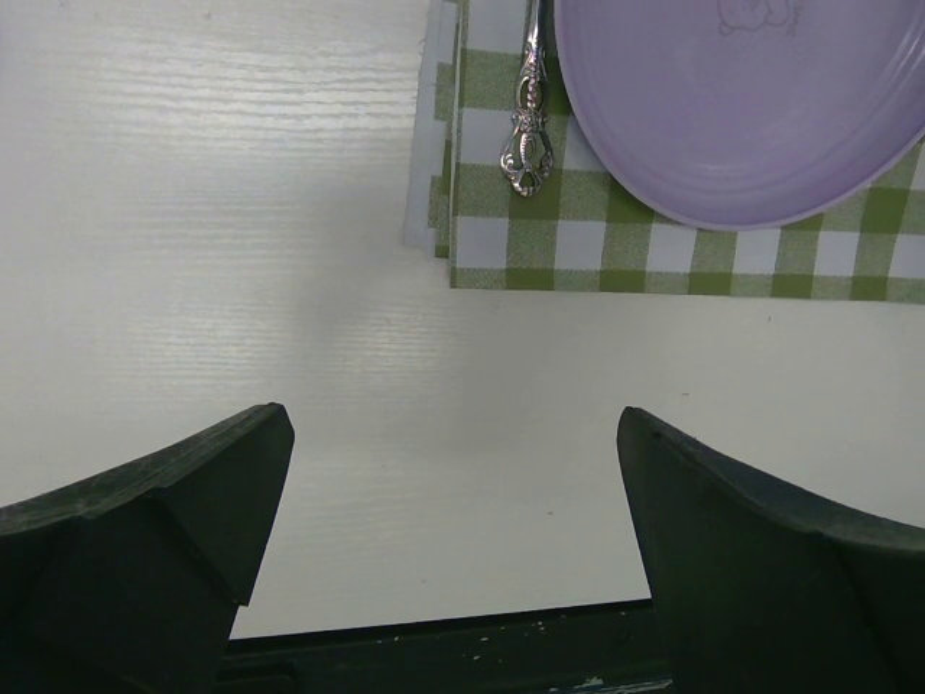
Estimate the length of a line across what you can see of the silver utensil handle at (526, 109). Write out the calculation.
Physical span ≈ 7.0 cm
Edge pixels: (526, 35), (526, 197)
Span in the image = 197 - 35 = 162 px
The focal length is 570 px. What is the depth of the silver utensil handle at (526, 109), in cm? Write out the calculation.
Depth = focal length * physical span / span in the image = 570 * 7.0 / 162 = 24.6 cm
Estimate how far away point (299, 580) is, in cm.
31.7
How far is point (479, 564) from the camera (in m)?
0.335
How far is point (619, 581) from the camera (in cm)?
35.9
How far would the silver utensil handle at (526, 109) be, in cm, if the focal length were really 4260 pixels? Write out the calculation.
Depth = focal length * physical span / span in the image = 4260 * 7.0 / 162 = 184.1 cm
